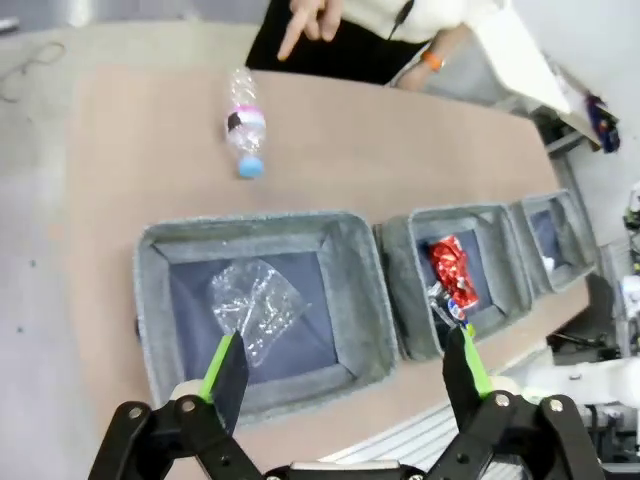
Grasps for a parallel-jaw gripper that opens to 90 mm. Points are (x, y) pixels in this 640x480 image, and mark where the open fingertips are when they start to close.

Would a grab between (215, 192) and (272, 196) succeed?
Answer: No

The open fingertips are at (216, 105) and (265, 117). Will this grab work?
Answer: Yes

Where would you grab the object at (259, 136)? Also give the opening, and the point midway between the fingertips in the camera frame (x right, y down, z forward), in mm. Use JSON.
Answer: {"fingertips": [[218, 114], [267, 126]], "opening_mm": 74, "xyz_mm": [-116, -179, 492]}

